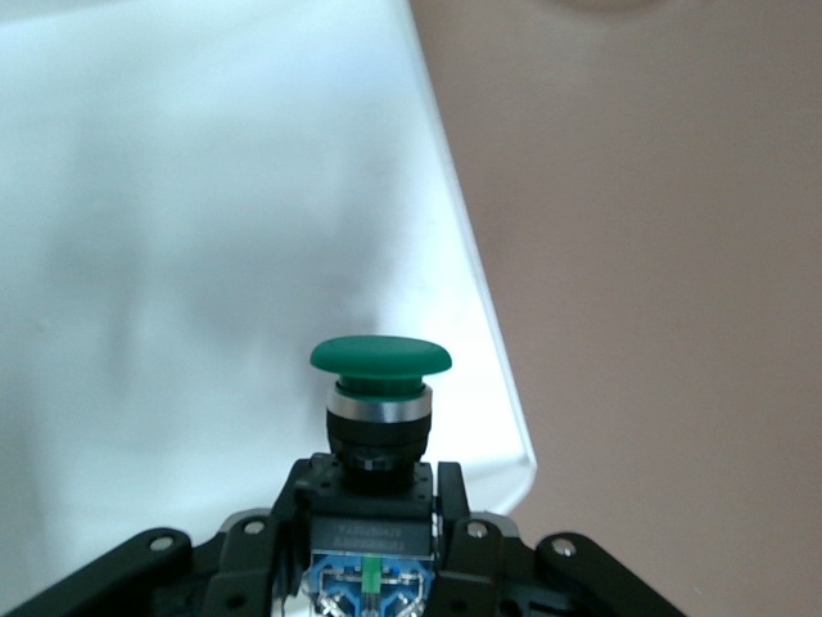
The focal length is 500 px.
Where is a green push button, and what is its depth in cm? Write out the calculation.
Location: (373, 365)
Opposite edges: (312, 364), (447, 368)
Apparent span = √((447 - 312)² + (368 - 364)²) = 135 px
Actual span ≈ 3.6 cm
Distance from the camera = focal length · actual span / apparent span = 500 · 3.6 / 135 = 13.3 cm
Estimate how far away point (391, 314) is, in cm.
23.3
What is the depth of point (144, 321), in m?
0.223
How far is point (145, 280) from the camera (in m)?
0.222
